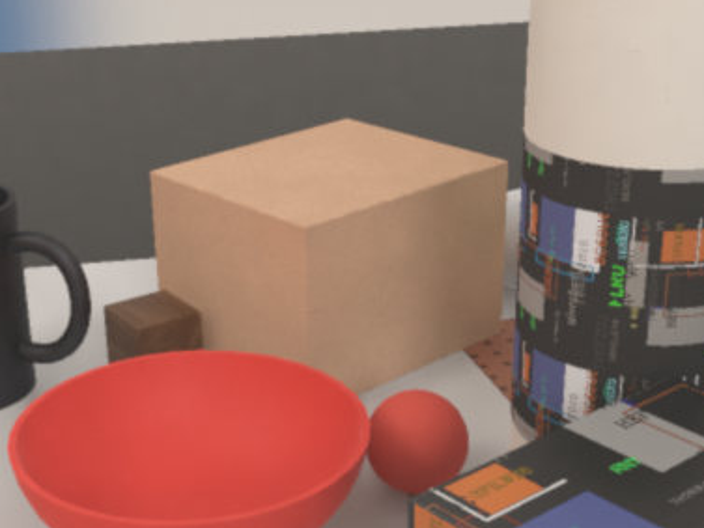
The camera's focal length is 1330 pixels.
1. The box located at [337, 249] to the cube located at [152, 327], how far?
0.101 metres.
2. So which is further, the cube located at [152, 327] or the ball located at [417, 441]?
The cube.
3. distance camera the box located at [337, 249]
0.592 metres.
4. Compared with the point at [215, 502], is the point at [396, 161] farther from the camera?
Yes.
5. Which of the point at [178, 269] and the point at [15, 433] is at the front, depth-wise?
The point at [15, 433].
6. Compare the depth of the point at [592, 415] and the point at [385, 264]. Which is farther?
The point at [385, 264].
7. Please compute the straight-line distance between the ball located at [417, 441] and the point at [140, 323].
0.166 metres.
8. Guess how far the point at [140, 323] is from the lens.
0.625 metres.
